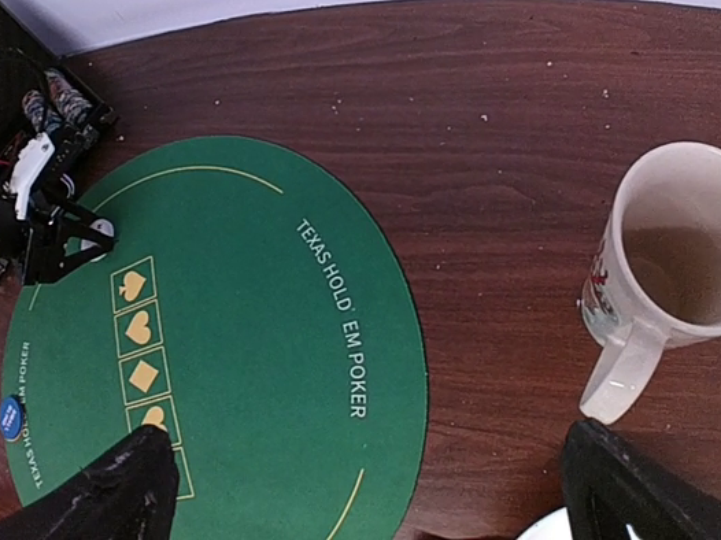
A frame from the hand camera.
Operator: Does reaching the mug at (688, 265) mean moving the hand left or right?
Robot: right
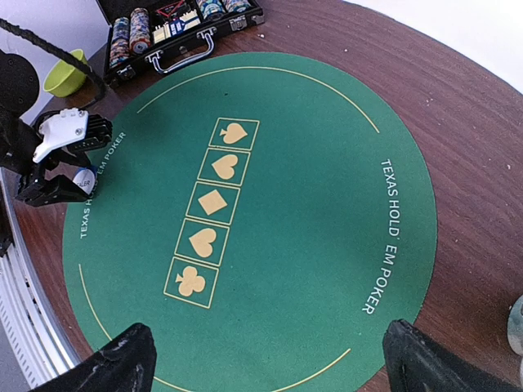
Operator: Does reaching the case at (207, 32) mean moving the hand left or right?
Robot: left
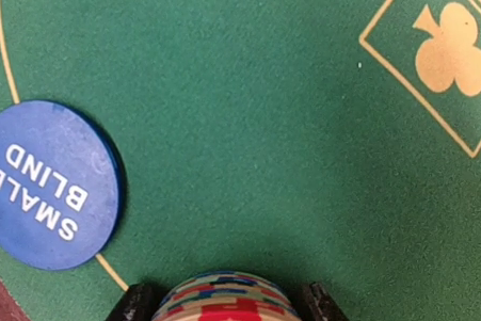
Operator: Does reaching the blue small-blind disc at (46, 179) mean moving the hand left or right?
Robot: left
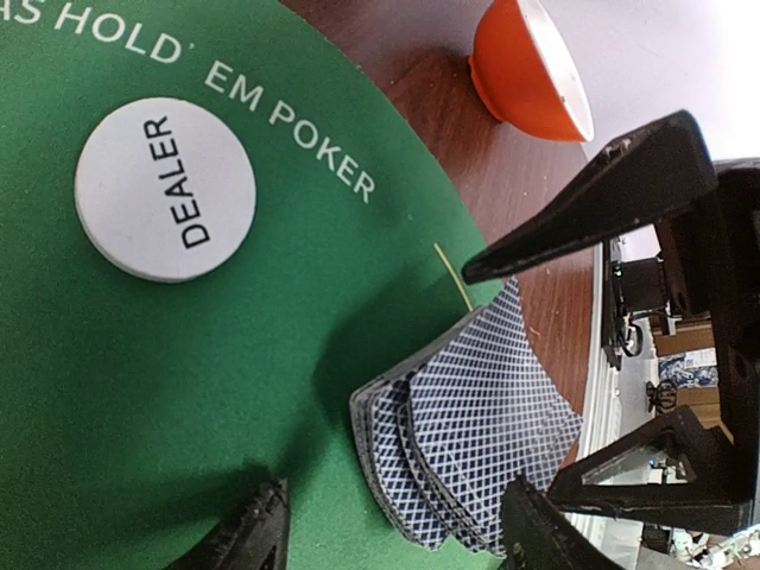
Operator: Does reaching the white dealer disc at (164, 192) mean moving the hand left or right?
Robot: left
